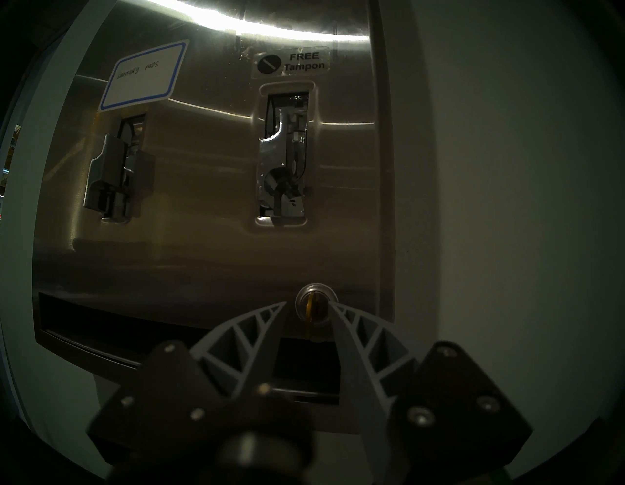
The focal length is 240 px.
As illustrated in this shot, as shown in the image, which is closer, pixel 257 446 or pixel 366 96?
pixel 257 446

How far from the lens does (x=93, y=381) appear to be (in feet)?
0.677

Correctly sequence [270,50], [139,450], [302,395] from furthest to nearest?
1. [270,50]
2. [302,395]
3. [139,450]

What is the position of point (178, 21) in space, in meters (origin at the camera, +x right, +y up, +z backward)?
(-0.116, 0.195, -0.167)

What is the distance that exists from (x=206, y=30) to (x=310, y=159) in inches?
5.80

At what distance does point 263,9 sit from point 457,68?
0.593ft

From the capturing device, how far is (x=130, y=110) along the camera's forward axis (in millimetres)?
162

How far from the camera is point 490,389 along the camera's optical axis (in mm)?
53

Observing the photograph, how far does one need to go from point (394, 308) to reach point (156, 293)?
0.169 m

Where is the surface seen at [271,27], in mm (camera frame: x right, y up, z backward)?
(-27, 157, -153)

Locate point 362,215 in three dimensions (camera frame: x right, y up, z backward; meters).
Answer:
(0.031, 0.014, -0.136)

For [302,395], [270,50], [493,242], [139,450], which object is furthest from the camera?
[493,242]

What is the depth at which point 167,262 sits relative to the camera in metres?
0.152

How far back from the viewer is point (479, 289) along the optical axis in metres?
0.172

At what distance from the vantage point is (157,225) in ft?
0.506

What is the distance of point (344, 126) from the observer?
14.1 centimetres

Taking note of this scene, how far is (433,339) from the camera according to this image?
0.172 m

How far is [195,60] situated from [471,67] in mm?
245

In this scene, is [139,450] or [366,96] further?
[366,96]

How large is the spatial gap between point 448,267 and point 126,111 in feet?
0.928

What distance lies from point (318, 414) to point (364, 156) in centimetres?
15.2

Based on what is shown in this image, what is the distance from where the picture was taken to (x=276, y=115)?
0.147 metres

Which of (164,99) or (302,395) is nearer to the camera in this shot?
(302,395)
